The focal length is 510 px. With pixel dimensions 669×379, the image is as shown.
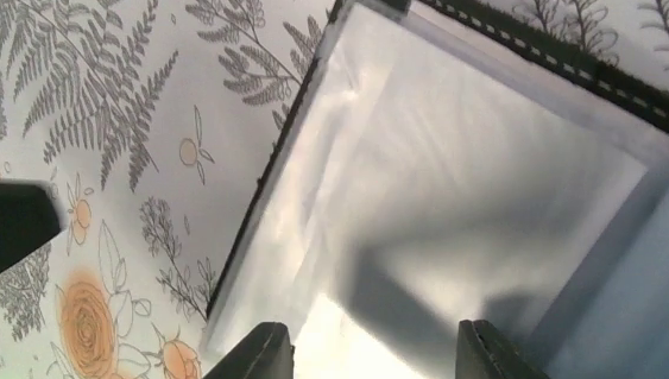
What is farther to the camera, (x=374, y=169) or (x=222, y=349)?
(x=222, y=349)

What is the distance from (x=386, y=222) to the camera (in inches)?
4.32

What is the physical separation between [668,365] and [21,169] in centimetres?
24.2

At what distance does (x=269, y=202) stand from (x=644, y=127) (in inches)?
3.46

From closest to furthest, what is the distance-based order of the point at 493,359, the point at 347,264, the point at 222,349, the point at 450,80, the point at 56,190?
the point at 493,359, the point at 450,80, the point at 347,264, the point at 222,349, the point at 56,190

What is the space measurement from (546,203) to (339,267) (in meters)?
0.05

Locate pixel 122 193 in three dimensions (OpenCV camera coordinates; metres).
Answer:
(-0.071, 0.001, 0.177)

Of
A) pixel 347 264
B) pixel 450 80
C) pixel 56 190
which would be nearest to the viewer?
pixel 450 80

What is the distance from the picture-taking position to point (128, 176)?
17.5cm

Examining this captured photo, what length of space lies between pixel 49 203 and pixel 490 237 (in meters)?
0.11

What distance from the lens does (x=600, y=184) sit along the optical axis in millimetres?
80

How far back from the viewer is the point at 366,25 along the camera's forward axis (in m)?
0.11

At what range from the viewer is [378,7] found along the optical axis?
10.8 centimetres

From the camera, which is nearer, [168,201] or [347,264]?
[347,264]

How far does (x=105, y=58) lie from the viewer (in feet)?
0.59

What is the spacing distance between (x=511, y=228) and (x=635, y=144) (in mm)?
25

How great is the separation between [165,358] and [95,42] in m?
0.11

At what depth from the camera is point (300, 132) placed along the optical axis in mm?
125

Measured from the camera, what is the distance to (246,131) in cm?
13.8

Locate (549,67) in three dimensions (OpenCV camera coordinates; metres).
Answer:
(0.037, -0.021, 0.084)

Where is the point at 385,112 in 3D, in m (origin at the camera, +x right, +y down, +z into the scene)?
(0.011, -0.016, 0.108)

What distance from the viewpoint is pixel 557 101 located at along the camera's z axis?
0.274ft
